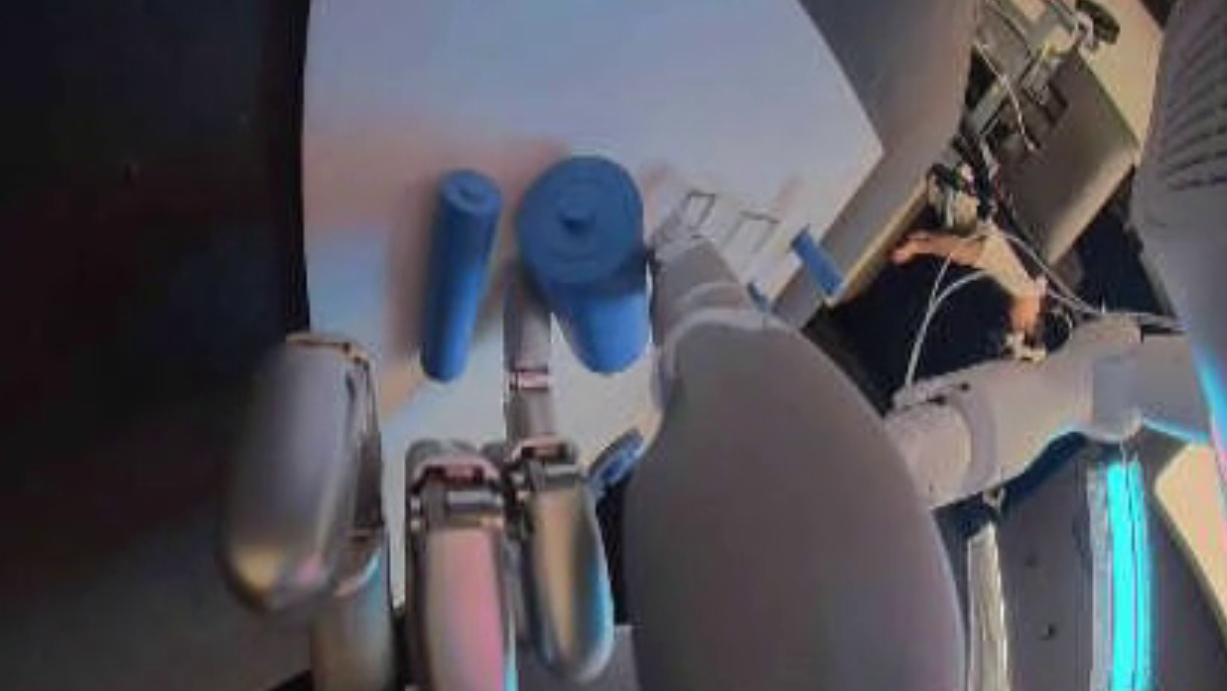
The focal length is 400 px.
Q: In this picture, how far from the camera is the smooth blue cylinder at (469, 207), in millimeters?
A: 79 mm.
